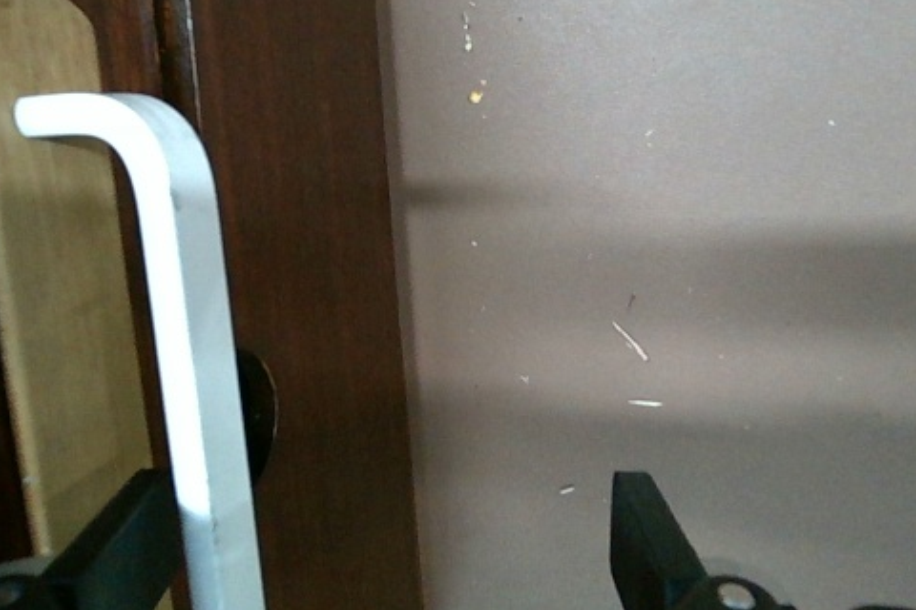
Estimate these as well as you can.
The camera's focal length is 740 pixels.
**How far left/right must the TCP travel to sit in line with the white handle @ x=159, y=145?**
That's 3.8 cm left.

